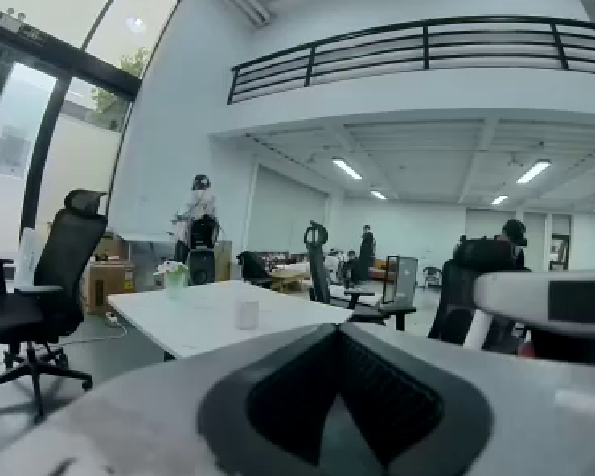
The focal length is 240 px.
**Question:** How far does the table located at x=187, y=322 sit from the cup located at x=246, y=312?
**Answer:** 0.19 meters

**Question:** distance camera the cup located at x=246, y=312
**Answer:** 0.76 meters

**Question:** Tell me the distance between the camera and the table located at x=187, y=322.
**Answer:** 0.73 meters

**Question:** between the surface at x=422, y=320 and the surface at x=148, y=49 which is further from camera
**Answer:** the surface at x=422, y=320

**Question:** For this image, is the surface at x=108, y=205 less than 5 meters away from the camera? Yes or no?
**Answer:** yes

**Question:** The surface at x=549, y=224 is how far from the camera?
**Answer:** 3.92 meters

